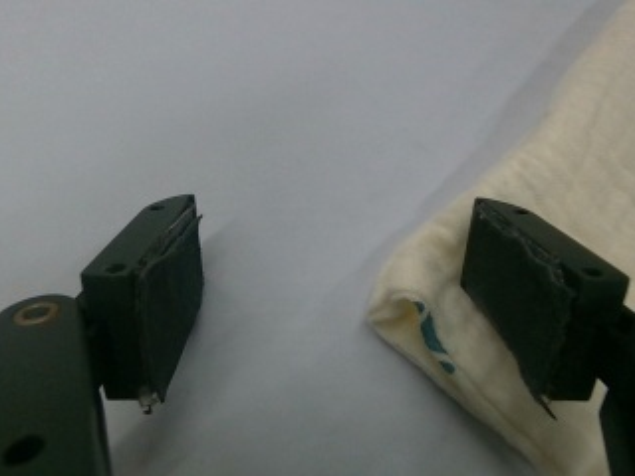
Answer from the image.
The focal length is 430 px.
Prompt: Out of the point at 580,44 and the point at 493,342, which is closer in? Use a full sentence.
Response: Between the point at 580,44 and the point at 493,342, the lens is nearest to the point at 493,342.

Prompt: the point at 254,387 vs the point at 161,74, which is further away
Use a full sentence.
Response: Of the point at 254,387 and the point at 161,74, the camera is farther from the point at 161,74.

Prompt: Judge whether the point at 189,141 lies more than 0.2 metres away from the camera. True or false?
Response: False.

